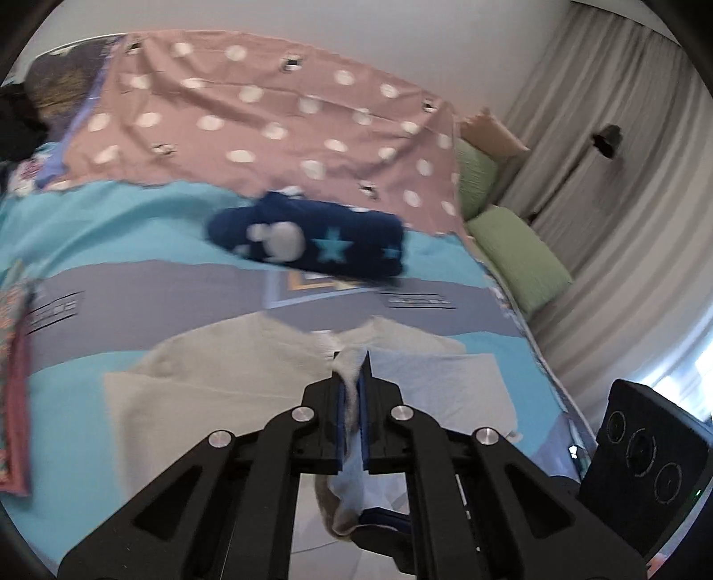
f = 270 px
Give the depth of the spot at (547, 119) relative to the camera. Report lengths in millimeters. The camera is 1001 mm from the spot at (547, 119).
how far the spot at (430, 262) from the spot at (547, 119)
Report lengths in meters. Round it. Around 1.25 m, point to point.
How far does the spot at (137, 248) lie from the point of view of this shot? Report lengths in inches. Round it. 13 in.
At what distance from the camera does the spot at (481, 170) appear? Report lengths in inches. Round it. Close to 46 in.
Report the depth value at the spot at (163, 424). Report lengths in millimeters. About 171 mm from the camera.
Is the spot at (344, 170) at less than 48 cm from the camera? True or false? False
